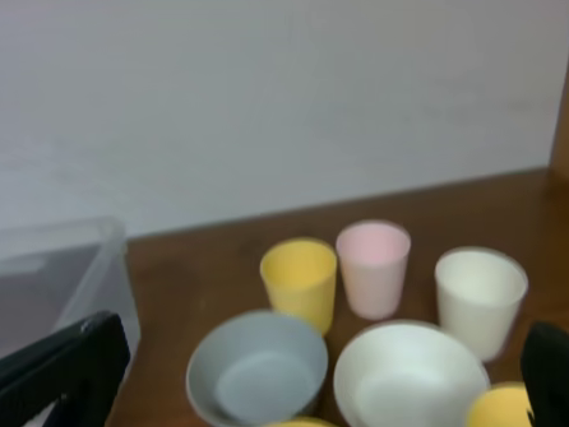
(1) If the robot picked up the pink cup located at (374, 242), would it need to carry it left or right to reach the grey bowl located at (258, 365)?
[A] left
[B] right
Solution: A
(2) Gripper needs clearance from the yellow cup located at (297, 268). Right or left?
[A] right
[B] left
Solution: A
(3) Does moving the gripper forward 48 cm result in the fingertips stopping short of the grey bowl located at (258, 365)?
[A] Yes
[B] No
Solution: B
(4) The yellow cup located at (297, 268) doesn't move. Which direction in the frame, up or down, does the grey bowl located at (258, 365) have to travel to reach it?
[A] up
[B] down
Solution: A
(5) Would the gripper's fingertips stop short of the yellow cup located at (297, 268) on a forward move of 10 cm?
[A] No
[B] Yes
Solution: B
